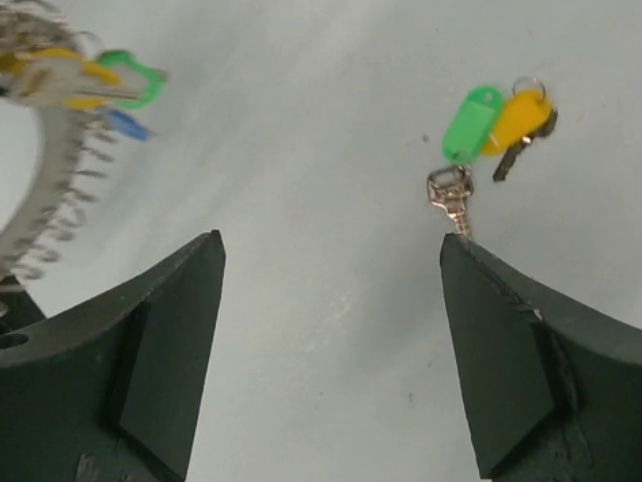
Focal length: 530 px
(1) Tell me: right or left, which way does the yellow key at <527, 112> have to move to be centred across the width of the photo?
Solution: left
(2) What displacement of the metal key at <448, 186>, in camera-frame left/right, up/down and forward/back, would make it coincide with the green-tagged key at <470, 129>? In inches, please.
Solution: right 0.5 in, up 1.3 in, forward 0.0 in
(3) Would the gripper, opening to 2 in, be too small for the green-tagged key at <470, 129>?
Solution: nope
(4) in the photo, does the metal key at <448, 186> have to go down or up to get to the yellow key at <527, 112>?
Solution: up
